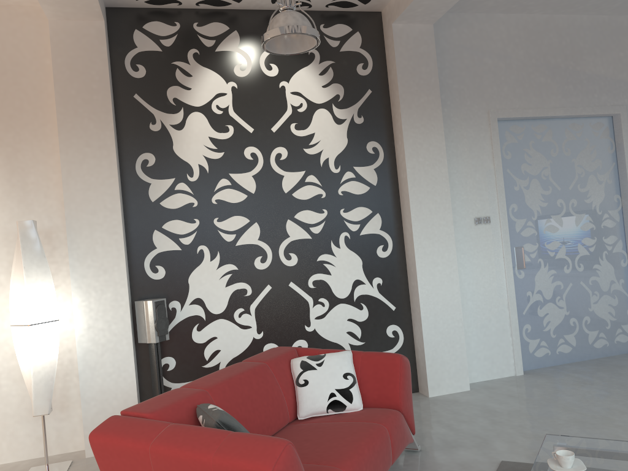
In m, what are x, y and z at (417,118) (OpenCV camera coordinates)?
(0.92, -1.04, 4.83)

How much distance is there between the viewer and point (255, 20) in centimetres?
471

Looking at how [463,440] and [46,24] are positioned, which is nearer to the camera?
[463,440]

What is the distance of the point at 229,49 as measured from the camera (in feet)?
15.3

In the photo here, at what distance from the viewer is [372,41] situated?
4.97 meters

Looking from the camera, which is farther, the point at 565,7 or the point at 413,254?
the point at 565,7

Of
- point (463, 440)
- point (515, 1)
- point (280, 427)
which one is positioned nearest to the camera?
point (280, 427)

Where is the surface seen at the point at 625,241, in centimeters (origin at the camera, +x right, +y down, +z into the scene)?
(325, 6, 567)

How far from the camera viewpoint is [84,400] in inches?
160

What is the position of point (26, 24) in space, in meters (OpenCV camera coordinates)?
(-2.25, -1.66, 4.26)

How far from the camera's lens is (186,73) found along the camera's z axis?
4549 mm

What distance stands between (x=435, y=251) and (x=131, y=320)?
2.61m

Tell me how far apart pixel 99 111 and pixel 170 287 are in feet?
4.85

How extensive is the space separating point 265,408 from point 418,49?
3411 millimetres

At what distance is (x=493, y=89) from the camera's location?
526 centimetres

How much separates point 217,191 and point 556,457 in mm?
3158

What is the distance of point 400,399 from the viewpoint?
10.8 feet

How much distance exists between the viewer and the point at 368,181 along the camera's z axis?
4908 millimetres

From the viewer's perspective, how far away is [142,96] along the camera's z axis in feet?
14.6

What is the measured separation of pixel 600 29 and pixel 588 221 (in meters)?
1.98

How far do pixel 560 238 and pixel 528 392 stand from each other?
1.69 m

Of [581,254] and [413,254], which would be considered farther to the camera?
[581,254]

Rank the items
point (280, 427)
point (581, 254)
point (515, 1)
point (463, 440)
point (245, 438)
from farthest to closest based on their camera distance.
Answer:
point (581, 254), point (515, 1), point (463, 440), point (280, 427), point (245, 438)
